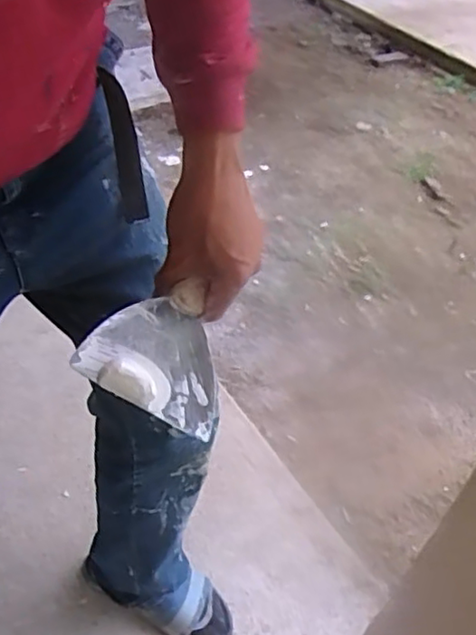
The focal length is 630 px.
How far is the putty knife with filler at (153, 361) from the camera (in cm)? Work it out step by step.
Edge pixels: (72, 354), (214, 431)
Actual size: about 13.8 cm
Size in the image = sqrt((214 - 72)^2 + (431 - 354)^2) = 162 px
Distance from the camera = focal length * actual size / size in the image = 630 * 13.8 / 162 = 53.7 cm
